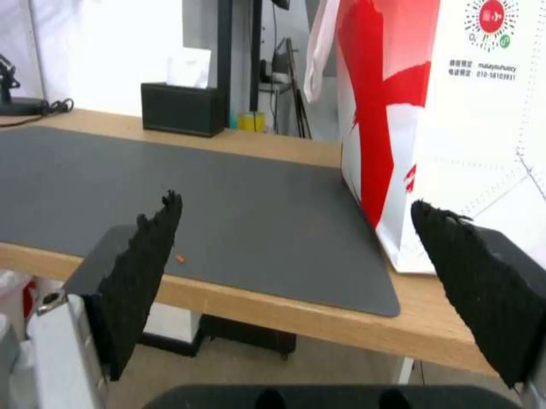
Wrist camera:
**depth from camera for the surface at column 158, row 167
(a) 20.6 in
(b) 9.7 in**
a

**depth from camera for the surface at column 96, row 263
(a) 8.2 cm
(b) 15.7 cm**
a

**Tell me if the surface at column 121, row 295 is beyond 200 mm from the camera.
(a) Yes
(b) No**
b

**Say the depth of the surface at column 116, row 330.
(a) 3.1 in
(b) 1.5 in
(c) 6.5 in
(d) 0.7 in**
a

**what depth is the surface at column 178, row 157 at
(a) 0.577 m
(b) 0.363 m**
a

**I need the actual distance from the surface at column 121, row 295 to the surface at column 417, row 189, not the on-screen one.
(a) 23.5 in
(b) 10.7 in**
b

